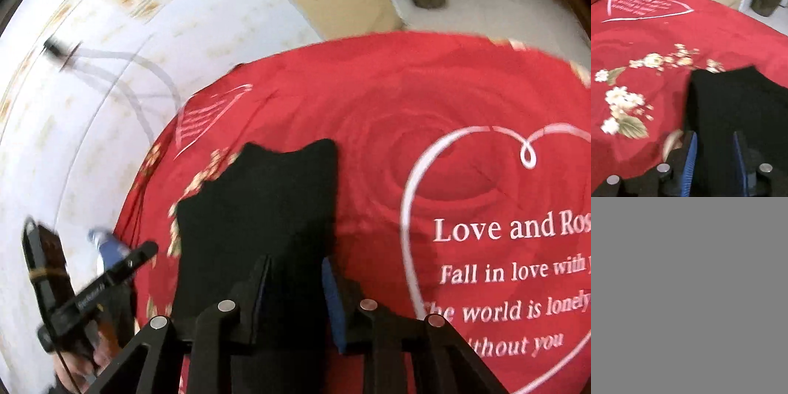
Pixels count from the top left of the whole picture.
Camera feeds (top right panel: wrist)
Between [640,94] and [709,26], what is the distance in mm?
205

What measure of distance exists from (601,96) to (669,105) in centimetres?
9.5

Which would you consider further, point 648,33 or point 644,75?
point 648,33

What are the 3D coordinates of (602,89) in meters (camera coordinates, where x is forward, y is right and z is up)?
(0.213, -0.121, 0.010)

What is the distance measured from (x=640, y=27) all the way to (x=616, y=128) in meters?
0.199

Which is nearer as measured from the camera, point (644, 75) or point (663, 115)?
point (663, 115)

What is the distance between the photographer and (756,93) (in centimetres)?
20.9

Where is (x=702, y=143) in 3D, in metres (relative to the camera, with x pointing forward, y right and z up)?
(0.161, 0.012, -0.044)

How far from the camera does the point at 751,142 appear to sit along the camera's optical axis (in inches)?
6.68

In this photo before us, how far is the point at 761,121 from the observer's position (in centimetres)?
18.5

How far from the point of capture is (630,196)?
0.072 metres

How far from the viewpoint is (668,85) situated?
0.758 feet

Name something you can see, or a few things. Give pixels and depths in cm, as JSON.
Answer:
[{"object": "black pants", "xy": [753, 116], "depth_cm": 18.8}, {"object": "red bedspread", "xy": [612, 56], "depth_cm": 24.7}]

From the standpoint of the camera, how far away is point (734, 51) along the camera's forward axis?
0.929 ft

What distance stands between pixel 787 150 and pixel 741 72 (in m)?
0.124

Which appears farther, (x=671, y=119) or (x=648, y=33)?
(x=648, y=33)

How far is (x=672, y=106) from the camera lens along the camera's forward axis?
214 millimetres

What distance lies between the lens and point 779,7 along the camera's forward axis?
6.380 feet
